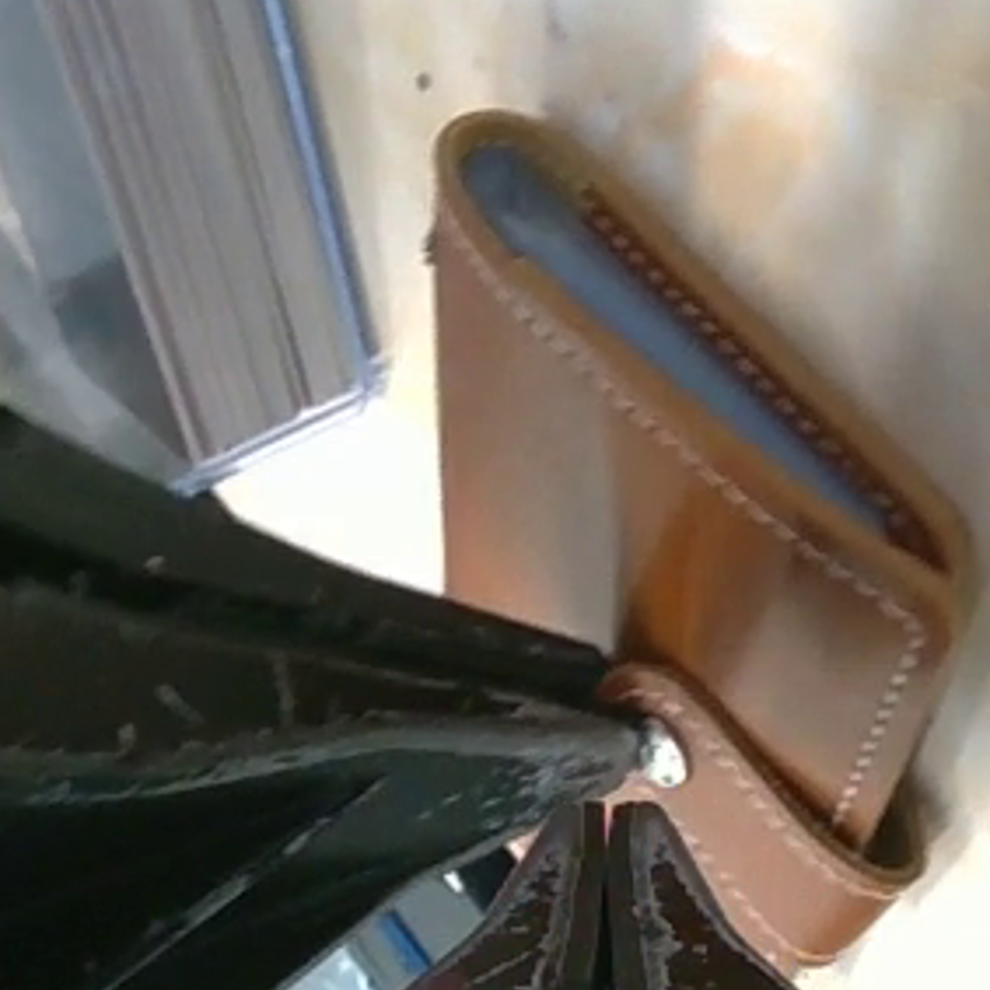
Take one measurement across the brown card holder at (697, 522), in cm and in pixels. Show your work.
Physical size ≈ 7.7 cm
Edge pixels: (434, 242), (905, 787)
Apparent size = √((905 − 434)² + (787 − 242)²) = 720 px
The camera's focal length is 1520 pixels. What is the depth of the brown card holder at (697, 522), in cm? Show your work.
Depth = focal length × physical size / apparent size = 1520 × 7.7 / 720 = 16.3 cm
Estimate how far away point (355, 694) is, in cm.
13.6
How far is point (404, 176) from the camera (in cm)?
19.9
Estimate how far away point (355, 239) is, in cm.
22.1
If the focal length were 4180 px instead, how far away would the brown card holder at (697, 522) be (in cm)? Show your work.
Depth = focal length × physical size / apparent size = 4180 × 7.7 / 720 = 44.7 cm
